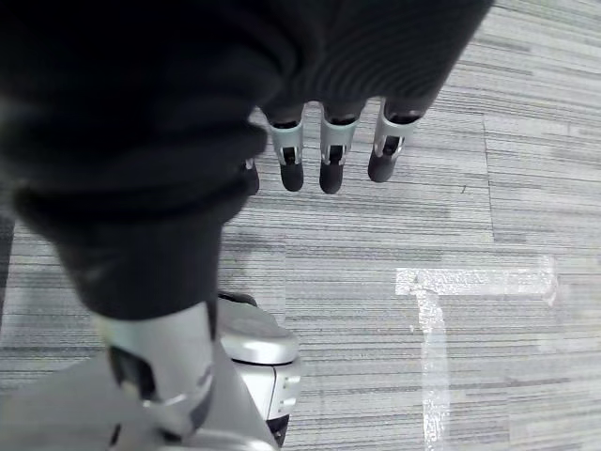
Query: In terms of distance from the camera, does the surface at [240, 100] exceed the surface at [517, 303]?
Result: No
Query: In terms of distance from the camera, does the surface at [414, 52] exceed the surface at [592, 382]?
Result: No
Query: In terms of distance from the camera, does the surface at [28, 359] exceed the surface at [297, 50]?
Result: Yes
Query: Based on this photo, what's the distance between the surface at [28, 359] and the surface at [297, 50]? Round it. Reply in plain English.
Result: Approximately 0.65 meters.
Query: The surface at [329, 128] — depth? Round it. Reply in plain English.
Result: Roughly 0.14 meters from the viewpoint.
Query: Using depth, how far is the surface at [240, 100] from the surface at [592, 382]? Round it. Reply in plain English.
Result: Straight line: 0.85 meters.
